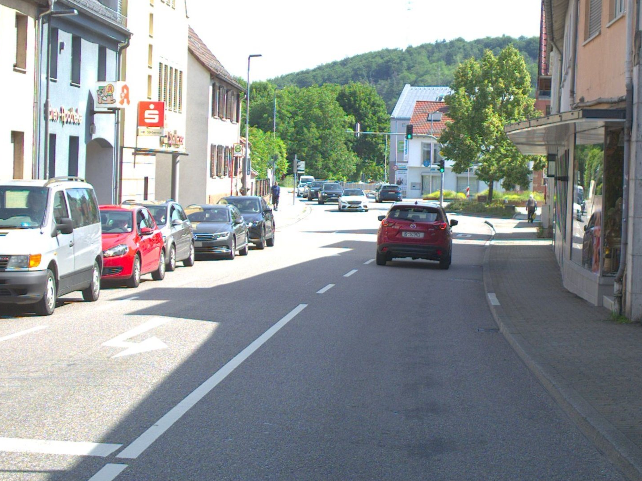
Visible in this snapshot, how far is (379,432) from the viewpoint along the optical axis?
426 inches

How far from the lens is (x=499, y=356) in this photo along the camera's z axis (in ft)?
58.1

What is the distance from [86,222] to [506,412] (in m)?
9.97

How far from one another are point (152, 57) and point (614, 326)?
27.4 meters

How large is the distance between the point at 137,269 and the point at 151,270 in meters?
3.33

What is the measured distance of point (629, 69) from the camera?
22.7m

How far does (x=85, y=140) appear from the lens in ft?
134

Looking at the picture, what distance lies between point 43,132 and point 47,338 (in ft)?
58.9

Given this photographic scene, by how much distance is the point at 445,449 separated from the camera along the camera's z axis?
33.4 feet

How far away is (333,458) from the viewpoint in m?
9.81

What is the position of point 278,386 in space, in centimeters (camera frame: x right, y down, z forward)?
(-36, 125, 1324)

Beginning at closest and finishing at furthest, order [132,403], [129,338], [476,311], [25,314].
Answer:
[132,403]
[129,338]
[25,314]
[476,311]

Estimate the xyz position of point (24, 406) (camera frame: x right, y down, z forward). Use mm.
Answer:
(-2165, 1206, 11194)

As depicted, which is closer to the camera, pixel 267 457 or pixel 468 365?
pixel 267 457

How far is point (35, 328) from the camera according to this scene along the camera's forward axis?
18.2m

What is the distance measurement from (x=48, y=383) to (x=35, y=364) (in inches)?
51.3

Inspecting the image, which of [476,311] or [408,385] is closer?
[408,385]

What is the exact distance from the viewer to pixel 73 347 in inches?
625

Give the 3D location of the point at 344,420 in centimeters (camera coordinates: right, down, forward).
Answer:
(18, 135, 1148)

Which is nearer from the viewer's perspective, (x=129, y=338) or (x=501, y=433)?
(x=501, y=433)

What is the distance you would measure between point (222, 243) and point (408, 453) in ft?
97.5

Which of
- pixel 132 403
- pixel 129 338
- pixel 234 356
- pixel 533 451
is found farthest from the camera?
pixel 129 338

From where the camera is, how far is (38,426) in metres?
10.3
